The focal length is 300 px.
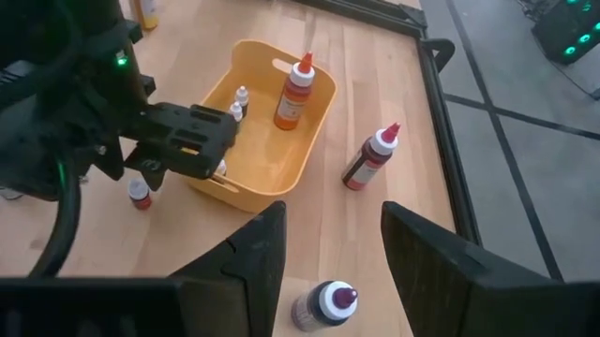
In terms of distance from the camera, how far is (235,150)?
38.9cm

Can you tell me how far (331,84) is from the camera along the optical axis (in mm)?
389

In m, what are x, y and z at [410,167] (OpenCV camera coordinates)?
(0.168, 0.000, 0.460)

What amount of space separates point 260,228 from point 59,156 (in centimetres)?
14.0

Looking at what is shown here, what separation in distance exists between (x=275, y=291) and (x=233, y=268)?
32 millimetres

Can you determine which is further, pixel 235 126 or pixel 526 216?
pixel 526 216

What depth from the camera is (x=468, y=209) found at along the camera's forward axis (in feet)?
1.378

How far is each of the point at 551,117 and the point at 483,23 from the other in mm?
1157

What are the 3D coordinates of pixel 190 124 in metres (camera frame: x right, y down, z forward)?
(-0.075, -0.030, 0.214)

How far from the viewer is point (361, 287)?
1.128 feet

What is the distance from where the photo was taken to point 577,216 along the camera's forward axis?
1.711m

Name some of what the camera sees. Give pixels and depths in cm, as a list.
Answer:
- red-topped bottle (372, 153): 35.0 cm
- tray (262, 131): 41.5 cm
- orange-topped bottle (295, 84): 36.5 cm

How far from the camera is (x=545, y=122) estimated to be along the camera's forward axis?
2.167 metres

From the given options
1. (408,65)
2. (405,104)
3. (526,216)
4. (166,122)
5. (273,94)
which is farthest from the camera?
(526,216)

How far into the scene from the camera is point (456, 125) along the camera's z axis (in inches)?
74.33

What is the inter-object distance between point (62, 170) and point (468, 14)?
3.511 meters

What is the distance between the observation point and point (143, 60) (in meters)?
0.433

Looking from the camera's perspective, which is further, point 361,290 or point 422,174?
point 422,174
